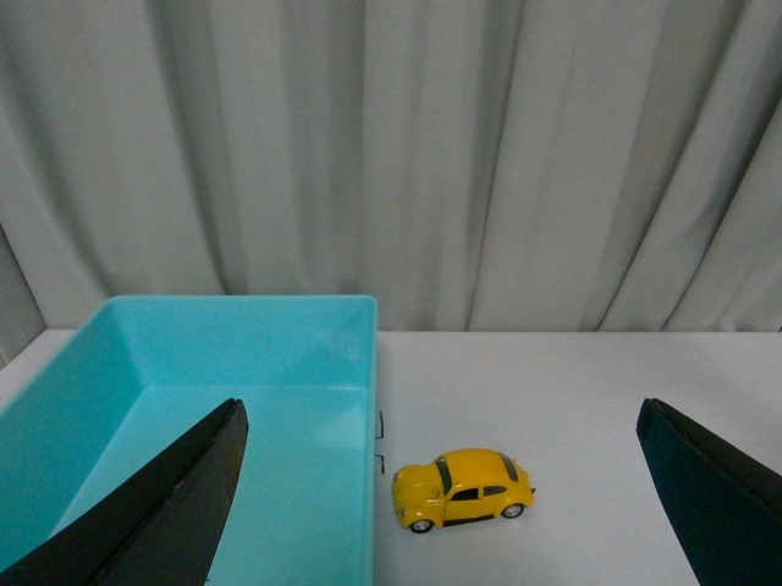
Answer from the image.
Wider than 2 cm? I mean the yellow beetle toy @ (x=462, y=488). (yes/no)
Yes.

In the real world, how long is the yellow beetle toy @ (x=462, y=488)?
Approx. 10.4 cm.

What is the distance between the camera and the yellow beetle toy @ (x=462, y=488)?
Approx. 34.3 cm.

